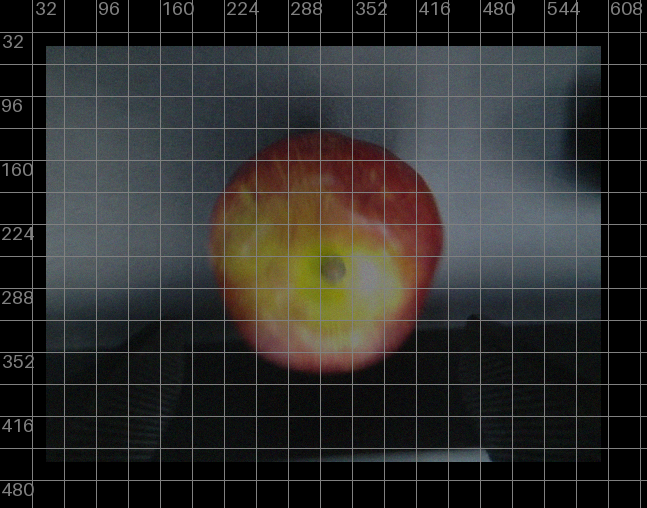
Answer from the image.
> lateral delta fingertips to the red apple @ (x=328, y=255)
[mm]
Right by 1 millimetre
